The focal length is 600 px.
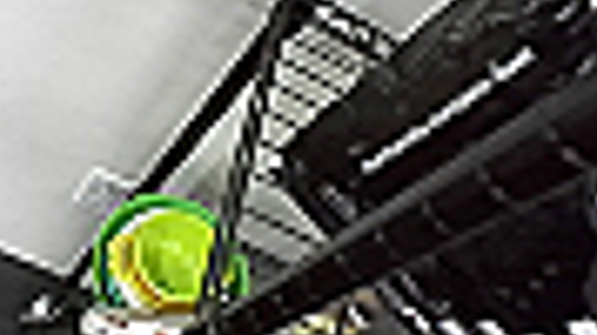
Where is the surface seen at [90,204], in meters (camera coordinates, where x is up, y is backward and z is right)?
(-0.061, -0.957, -0.342)

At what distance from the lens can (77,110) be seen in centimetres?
78.3

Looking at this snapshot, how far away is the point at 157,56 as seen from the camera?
0.694 m

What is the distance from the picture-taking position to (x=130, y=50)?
0.692 metres

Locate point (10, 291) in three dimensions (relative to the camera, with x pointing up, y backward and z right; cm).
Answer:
(-25.5, -117.3, -59.0)

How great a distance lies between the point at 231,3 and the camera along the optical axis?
62.6 cm

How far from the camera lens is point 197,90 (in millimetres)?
730

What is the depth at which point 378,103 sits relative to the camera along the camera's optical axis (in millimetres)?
363

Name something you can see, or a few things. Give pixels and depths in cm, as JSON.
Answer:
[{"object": "green bowl", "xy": [164, 251], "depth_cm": 71.2}]

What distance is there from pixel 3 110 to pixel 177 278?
1.163ft

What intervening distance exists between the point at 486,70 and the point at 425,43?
36mm

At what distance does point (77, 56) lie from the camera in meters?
0.709

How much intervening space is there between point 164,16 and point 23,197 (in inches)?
20.06

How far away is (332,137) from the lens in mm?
389
